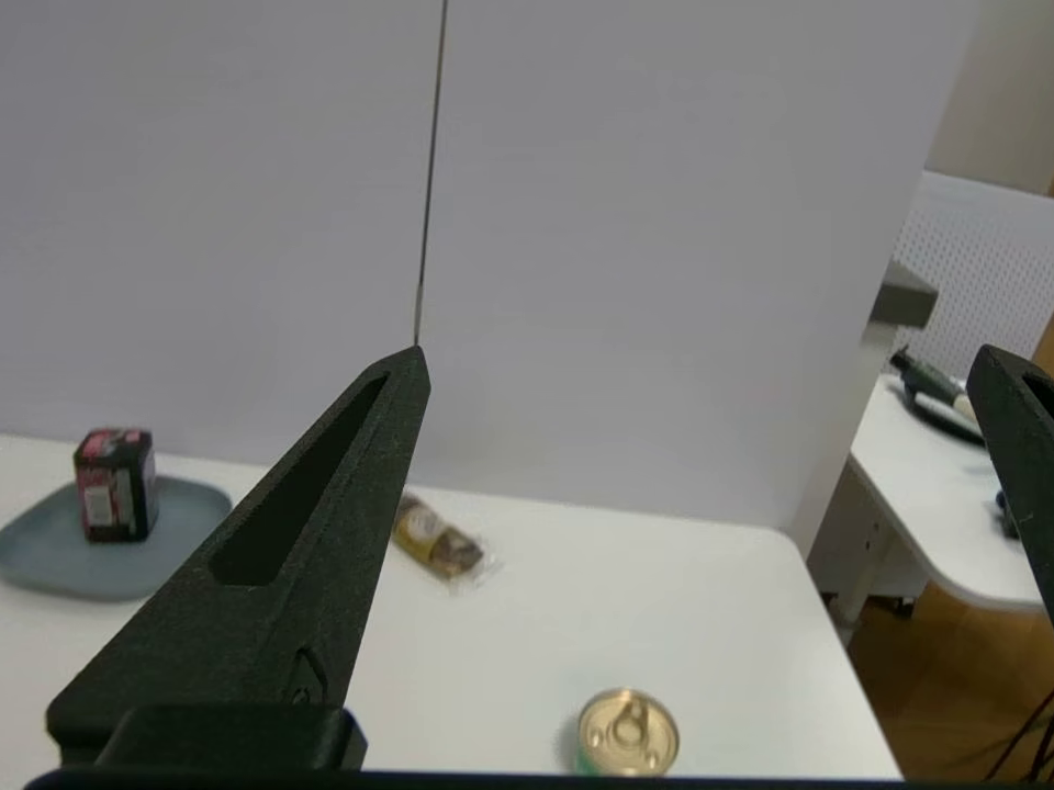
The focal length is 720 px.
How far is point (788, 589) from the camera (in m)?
0.675
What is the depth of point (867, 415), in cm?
109.6
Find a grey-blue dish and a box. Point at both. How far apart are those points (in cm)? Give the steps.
Grey-blue dish: at (45, 557), depth ≈ 51.6 cm
Box: at (114, 459), depth ≈ 51.3 cm
Difference in the image plane ≈ 9.0 cm
Depth difference = 51.6 - 51.3 = 0.3 cm
Total distance = √(difference in the image plane² + depth difference²) = √(9.0² + 0.3²) = 9.0 cm
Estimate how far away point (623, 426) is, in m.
0.689
